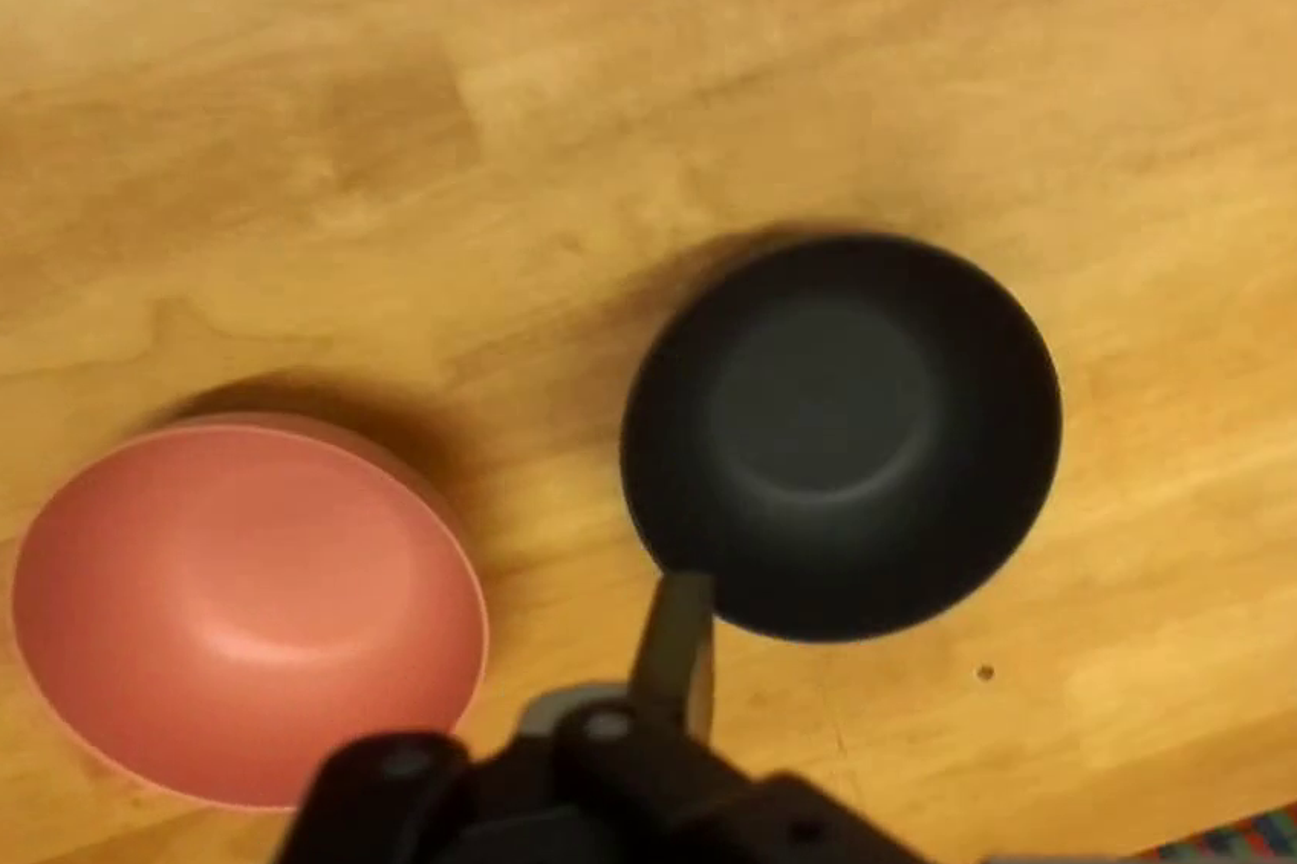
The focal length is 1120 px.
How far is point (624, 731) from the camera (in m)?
0.113
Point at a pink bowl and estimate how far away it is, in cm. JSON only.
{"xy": [253, 610], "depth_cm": 49.4}
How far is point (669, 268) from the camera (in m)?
0.461
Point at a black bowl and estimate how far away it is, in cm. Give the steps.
Pixel: (840, 435)
Edges: (685, 305), (999, 568)
Span in pixels = √((999 − 685)² + (568 − 305)²) = 410 px
Physical span ≈ 16.5 cm
Depth = focal length × physical span / span in pixels = 1120 × 16.5 / 410 = 45.1 cm
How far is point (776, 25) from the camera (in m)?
0.428
